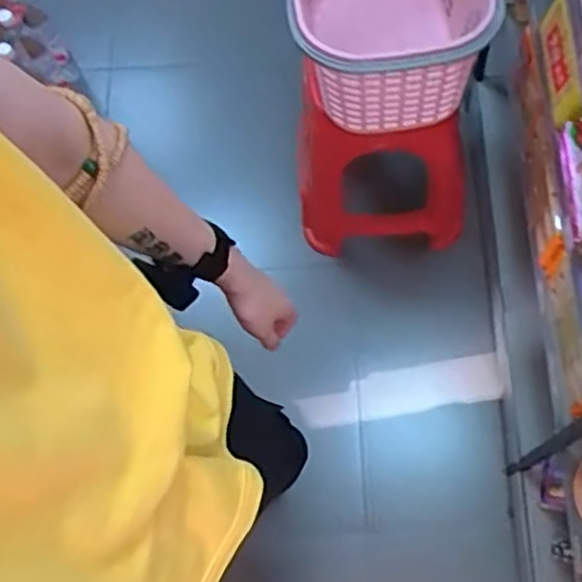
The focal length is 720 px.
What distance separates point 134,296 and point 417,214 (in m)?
1.158

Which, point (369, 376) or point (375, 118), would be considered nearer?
point (375, 118)

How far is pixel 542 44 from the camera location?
3.848ft

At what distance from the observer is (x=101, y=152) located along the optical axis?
0.565m

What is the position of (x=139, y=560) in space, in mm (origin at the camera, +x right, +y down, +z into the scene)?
(-94, 167, 456)

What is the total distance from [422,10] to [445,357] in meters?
0.731

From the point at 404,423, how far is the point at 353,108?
73.0 centimetres

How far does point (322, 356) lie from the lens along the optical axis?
1.724m

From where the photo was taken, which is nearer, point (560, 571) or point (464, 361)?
point (560, 571)

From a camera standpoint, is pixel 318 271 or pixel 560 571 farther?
pixel 318 271

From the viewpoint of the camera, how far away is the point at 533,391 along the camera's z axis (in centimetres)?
147.6

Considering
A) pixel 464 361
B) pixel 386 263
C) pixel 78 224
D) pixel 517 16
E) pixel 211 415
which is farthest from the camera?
pixel 386 263

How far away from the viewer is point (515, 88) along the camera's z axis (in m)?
1.403

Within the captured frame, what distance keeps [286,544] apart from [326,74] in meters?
1.052

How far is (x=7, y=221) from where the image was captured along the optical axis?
374 mm

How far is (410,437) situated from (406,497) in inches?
5.15

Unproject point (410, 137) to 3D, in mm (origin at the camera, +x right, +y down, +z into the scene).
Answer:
(230, -294, 1379)

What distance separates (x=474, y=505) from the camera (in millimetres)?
1521

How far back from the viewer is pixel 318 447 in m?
1.623

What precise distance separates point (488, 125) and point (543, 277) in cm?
51.4

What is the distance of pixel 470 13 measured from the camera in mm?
1265

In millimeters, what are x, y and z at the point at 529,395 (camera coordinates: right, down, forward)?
(503, 221, 1482)

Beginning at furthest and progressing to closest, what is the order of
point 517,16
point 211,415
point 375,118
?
point 517,16 > point 375,118 > point 211,415
